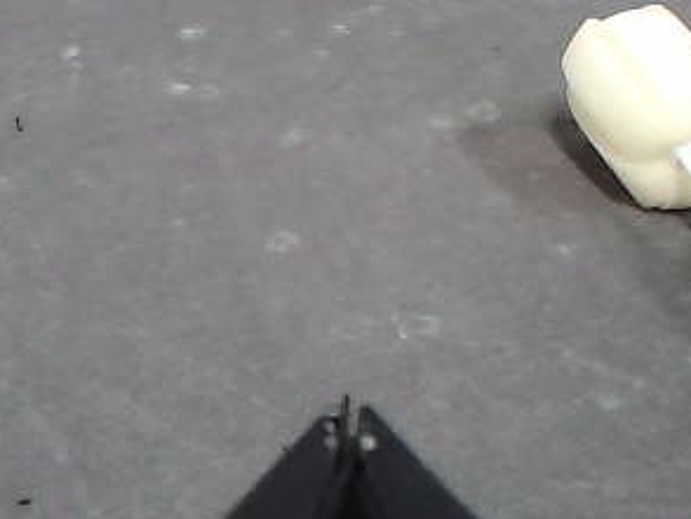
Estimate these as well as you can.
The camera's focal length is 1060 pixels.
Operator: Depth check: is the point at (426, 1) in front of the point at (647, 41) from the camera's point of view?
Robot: Nope
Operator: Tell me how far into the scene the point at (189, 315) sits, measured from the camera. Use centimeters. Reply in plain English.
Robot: The z-distance from the camera to the point at (189, 315) is 36.0 cm.
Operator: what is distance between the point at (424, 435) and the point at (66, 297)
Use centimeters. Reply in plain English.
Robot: The estimated distance from the point at (66, 297) to the point at (424, 435) is 14.3 cm.
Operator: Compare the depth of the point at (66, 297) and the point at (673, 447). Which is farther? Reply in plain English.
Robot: Given the point at (66, 297) and the point at (673, 447), the farther one from the lens is the point at (66, 297).
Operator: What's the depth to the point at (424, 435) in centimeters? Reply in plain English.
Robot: In this image, the depth of the point at (424, 435) is roughly 30.4 cm.
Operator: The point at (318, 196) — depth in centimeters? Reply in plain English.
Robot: From the lens, the point at (318, 196) is about 42.2 cm away.
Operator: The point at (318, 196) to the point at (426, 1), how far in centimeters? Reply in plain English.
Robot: The direct distance between the point at (318, 196) and the point at (426, 1) works out to 21.4 cm.
